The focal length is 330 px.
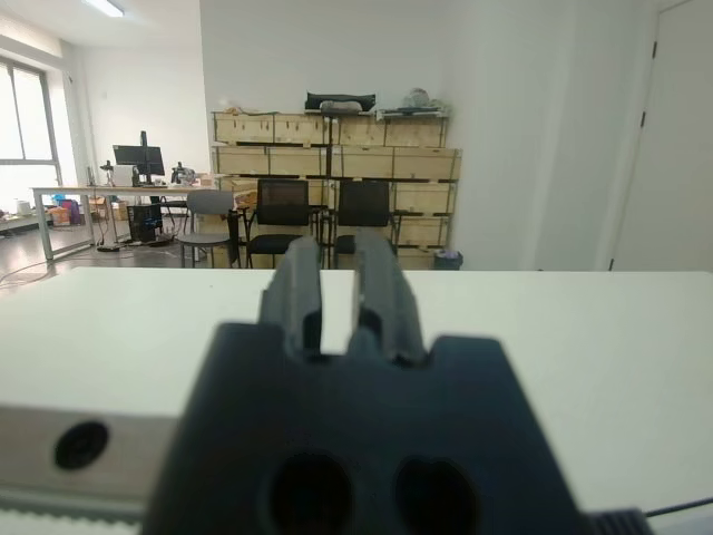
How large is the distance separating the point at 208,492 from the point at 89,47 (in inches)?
241.63

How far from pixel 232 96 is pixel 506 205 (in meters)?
2.407

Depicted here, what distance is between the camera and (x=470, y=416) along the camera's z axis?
5.0 cm

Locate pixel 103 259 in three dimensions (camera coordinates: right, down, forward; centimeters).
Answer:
(-246.4, -10.5, 345.8)

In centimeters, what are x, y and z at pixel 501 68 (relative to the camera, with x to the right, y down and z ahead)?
(107.5, -130.8, 213.2)

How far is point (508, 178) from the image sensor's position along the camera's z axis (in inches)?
91.17

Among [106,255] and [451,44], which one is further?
[106,255]

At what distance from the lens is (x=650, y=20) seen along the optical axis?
1.763 m

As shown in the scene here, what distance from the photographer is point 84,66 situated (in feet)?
14.260

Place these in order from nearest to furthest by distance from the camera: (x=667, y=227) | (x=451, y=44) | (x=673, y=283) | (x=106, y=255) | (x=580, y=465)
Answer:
1. (x=580, y=465)
2. (x=673, y=283)
3. (x=667, y=227)
4. (x=451, y=44)
5. (x=106, y=255)

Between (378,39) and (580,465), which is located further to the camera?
(378,39)

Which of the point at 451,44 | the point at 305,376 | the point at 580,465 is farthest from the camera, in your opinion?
the point at 451,44

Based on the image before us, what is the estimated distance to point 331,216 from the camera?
2721 mm

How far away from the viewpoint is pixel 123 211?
13.679ft

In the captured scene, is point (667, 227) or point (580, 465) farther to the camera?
point (667, 227)

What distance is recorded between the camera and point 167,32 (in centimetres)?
390.2

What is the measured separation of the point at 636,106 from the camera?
1.898 m

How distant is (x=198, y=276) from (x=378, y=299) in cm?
60.6

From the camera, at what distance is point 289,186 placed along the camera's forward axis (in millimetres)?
2551

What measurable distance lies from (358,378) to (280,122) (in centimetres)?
303.7

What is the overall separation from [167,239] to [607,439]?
450.9 cm

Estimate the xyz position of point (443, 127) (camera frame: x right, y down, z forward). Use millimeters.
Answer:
(878, -1160, 2694)

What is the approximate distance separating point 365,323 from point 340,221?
261.4 centimetres
